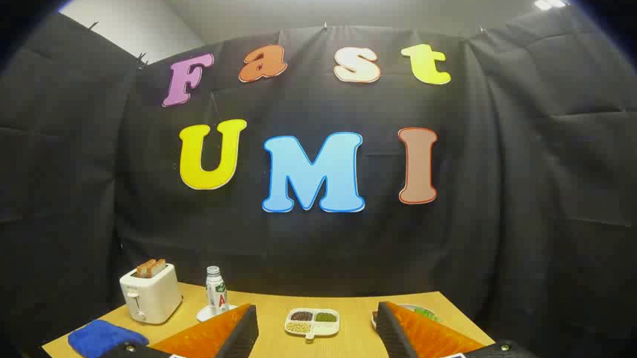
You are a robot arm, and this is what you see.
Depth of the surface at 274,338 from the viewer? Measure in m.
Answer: Roughly 0.509 metres.
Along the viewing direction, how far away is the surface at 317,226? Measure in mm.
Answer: Roughly 833 millimetres.
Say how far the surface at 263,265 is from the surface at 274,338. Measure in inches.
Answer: Roughly 14.1 inches.
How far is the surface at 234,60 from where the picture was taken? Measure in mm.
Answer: Roughly 980 millimetres.
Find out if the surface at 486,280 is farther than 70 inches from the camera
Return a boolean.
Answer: False
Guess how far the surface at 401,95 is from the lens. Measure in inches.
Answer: Roughly 34.0 inches.
